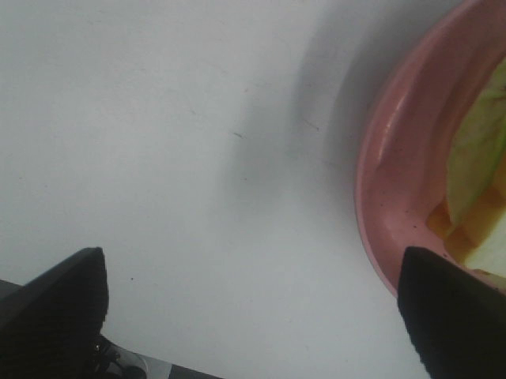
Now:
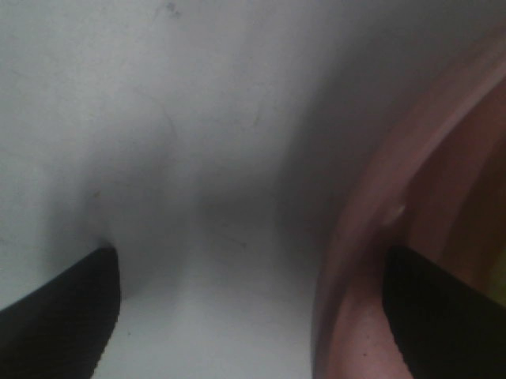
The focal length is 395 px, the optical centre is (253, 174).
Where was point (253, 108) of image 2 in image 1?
[331, 49]
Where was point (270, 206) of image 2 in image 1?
[334, 105]
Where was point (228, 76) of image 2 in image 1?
[320, 32]
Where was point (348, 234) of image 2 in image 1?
[375, 122]
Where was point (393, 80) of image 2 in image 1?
[402, 40]
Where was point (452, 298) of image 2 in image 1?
on the gripper
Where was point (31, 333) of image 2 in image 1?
on the gripper
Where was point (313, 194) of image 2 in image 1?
[357, 100]
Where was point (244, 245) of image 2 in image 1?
[317, 127]
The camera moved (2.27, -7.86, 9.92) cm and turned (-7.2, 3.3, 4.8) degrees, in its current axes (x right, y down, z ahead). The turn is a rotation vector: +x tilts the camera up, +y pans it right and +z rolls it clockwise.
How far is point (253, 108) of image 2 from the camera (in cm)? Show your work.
Match in image 1: (331, 49)
Lens distortion: small
With the camera's turn undone = (331, 49) rotated by (7.2, -3.3, -4.8) degrees = (298, -12)
Disparity in y = -12 - 108 = -120 px
Pixels from centre = -12 - 174 = -186 px
Depth = (focal length · move down - pixels from centre · move ahead) / disparity = (395 · (-7.86) - (-186) · 9.92) / (-120) = (-3104.7 - (-1845.12)) / (-120) = -1259.58 / (-120) = 10.5 cm
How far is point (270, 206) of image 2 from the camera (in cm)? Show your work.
Match in image 1: (334, 105)
Lens distortion: small
With the camera's turn undone = (334, 105) rotated by (7.2, -3.3, -4.8) degrees = (304, 48)
Disparity in y = 48 - 206 = -158 px
Pixels from centre = 48 - 174 = -126 px
Depth = (focal length · move down - pixels from centre · move ahead) / disparity = (395 · (-7.86) - (-126) · 9.92) / (-158) = (-3104.7 - (-1249.92)) / (-158) = -1854.78 / (-158) = 11.7 cm
